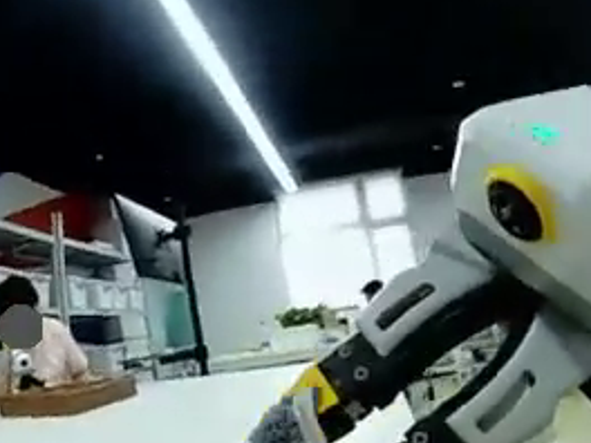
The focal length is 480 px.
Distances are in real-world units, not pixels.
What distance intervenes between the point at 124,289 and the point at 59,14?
2676 millimetres

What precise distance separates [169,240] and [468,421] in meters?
1.997

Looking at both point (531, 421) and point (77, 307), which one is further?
point (77, 307)

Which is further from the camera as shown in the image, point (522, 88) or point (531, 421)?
point (522, 88)

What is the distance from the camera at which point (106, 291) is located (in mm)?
3927

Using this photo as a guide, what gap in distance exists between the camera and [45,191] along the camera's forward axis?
4.017m

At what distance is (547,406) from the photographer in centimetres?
12.9

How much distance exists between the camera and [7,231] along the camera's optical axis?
2.776 metres

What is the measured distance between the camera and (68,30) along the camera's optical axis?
2428 mm

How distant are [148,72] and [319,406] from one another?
324.6 cm

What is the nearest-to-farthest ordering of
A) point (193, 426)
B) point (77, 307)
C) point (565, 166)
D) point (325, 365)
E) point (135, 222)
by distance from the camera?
point (565, 166) < point (325, 365) < point (193, 426) < point (135, 222) < point (77, 307)

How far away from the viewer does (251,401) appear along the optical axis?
0.836 meters

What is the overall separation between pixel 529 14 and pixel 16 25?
3.207 meters

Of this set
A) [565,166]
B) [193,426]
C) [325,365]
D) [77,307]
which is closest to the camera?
[565,166]

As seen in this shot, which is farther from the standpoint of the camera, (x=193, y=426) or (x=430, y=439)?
(x=193, y=426)

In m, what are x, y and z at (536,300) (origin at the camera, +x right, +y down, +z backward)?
(0.089, 0.028, -0.157)

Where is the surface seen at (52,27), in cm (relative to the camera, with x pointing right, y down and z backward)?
(-142.2, -116.8, -236.0)

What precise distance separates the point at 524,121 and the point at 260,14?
284.8 cm

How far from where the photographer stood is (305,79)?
3.432 meters

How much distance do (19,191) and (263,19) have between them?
2.594 meters

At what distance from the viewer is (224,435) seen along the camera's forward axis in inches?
21.91

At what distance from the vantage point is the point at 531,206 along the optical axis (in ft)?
0.394

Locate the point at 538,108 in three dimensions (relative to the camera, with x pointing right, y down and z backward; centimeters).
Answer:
(6.9, -3.5, -12.2)
